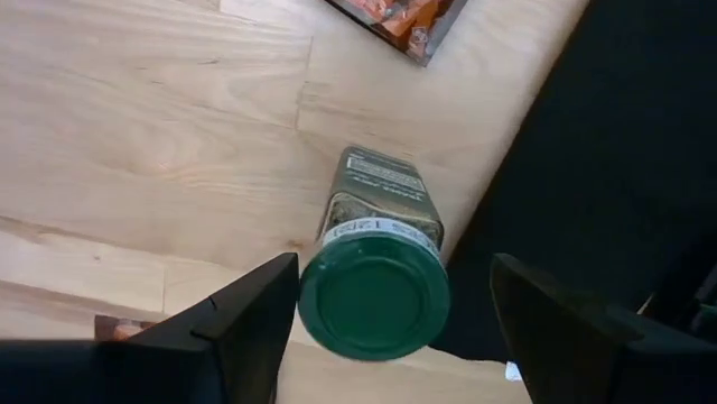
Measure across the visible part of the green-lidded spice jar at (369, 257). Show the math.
Actual span: about 3.8 cm
Endpoints: (321, 241), (447, 283)
Span in pixels = sqrt((447 - 321)^2 + (283 - 241)^2) = 133 px
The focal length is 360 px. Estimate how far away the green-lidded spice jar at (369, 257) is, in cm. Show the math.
Distance from the camera = focal length * actual span / span in pixels = 360 * 3.8 / 133 = 10.3 cm
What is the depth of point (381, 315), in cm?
10.6
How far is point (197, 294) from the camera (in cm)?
23.2
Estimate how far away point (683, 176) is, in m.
0.19
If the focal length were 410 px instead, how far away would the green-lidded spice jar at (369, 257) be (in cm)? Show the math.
Distance from the camera = focal length * actual span / span in pixels = 410 * 3.8 / 133 = 11.7 cm
